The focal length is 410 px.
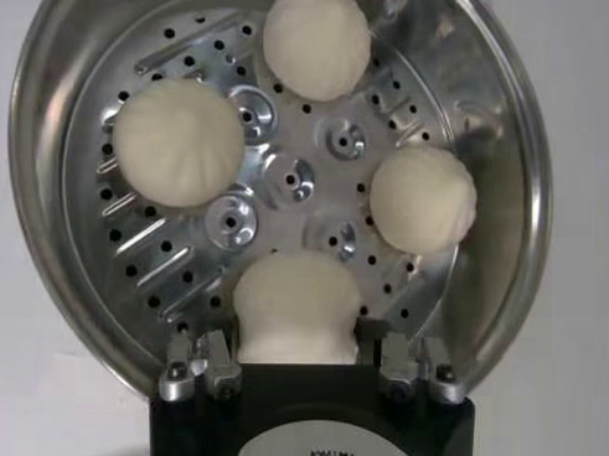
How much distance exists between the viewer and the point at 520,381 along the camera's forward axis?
0.498 metres

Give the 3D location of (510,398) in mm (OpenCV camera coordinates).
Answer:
(241, 200, 489)

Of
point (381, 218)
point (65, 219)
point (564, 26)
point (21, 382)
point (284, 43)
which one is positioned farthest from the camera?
point (564, 26)

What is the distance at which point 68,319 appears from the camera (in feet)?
0.531

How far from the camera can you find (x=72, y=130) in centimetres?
22.5

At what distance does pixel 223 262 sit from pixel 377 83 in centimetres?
18.2

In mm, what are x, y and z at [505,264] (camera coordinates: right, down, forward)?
(131, 24, 274)

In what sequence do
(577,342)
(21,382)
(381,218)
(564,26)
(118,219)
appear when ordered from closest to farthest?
(118,219) → (381,218) → (21,382) → (577,342) → (564,26)

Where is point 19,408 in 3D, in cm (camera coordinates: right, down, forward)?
(-24.0, 15.2, 32.3)

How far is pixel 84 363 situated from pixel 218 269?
19.0 cm

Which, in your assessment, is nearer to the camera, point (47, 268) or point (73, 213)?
point (47, 268)

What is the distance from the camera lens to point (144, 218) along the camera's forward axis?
9.54 inches

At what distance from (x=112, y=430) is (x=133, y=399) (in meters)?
0.030

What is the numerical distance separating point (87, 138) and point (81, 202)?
40 mm

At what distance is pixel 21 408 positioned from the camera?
32.3 cm

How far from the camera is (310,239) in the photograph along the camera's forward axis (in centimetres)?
28.2

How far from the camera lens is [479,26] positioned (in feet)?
0.861

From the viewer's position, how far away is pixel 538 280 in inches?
9.78

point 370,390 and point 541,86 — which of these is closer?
point 370,390

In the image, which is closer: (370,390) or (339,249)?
(370,390)

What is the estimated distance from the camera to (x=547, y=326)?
523 mm

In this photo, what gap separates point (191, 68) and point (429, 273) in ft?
0.737

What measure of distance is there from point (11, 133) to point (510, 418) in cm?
55.1
